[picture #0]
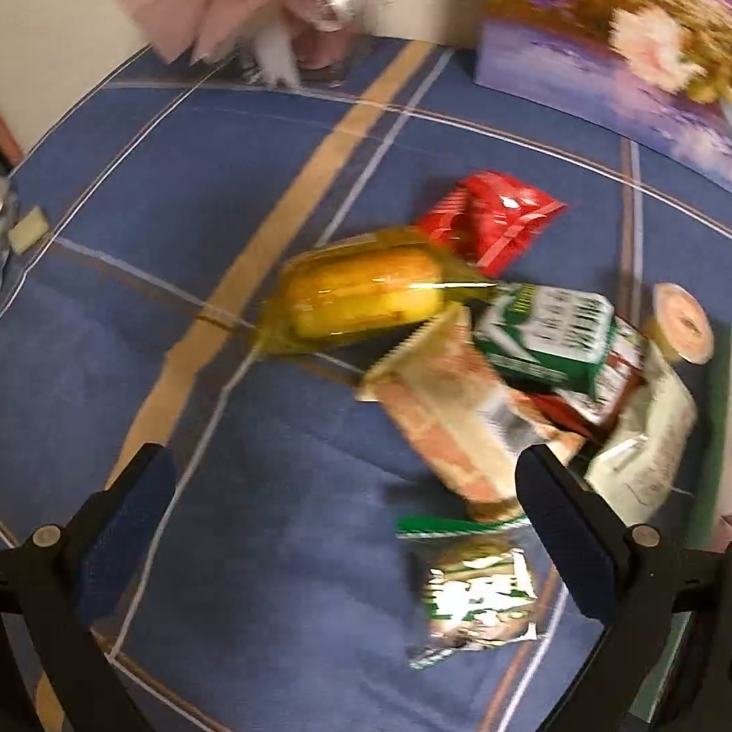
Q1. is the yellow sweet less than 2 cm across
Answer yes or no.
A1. No

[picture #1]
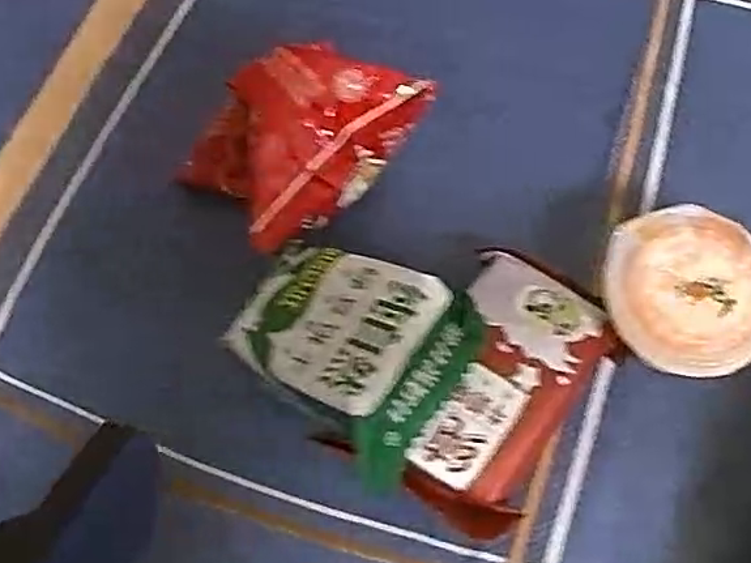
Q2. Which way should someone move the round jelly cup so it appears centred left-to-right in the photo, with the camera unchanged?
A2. Left

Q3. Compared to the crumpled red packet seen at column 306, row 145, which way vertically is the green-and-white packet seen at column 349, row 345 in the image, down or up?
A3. Down

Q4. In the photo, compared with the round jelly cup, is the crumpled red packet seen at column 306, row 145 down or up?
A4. Up

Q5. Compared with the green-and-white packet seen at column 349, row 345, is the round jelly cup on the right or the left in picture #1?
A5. Right

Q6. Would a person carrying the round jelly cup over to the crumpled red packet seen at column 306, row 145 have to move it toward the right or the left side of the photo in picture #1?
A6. Left

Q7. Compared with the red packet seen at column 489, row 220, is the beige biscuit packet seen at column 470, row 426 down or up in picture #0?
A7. Down

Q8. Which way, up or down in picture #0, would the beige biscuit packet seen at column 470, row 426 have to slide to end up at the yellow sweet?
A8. Up

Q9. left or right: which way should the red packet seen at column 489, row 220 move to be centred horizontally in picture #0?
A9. Left

